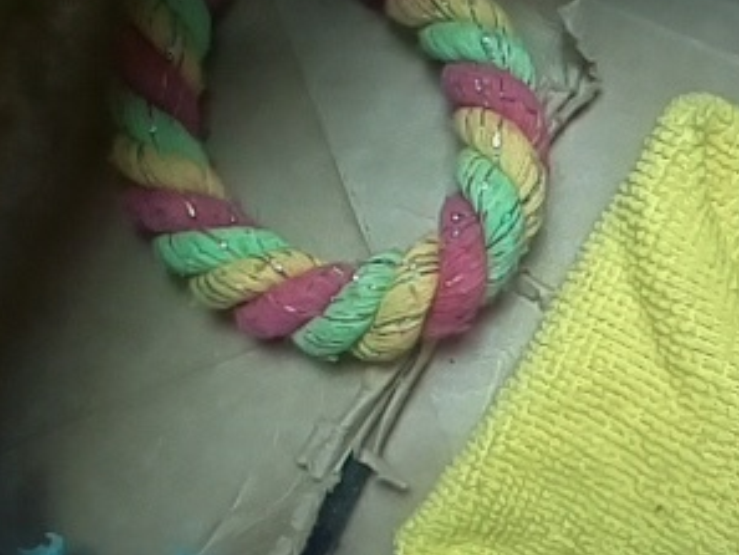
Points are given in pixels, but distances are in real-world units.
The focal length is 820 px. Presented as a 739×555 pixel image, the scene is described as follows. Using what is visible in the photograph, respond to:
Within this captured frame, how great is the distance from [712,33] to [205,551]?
14.1 centimetres

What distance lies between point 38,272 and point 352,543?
82 millimetres

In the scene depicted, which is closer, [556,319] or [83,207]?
[556,319]

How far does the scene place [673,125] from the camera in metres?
0.125

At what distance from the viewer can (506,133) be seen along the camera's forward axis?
0.467ft

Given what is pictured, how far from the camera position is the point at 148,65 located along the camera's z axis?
0.163m

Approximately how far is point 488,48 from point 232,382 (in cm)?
7.8

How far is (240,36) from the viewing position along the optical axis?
0.176 m

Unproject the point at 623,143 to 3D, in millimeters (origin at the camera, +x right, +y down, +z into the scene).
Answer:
(49, -27, 159)

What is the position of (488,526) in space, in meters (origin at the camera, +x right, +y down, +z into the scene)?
(0.020, 0.043, 0.137)

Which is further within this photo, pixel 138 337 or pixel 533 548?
pixel 138 337

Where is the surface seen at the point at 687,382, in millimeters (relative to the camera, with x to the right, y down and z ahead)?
(48, 15, 119)

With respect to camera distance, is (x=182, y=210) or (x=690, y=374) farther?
(x=182, y=210)

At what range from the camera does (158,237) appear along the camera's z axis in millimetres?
168

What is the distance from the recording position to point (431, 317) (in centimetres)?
14.0

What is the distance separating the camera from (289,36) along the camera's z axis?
0.174m

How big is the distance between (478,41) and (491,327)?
0.051m

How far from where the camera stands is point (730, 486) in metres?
0.117

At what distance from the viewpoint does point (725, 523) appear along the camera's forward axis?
117 millimetres

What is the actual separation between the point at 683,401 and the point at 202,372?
0.090m

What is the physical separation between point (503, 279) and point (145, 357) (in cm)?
7.2
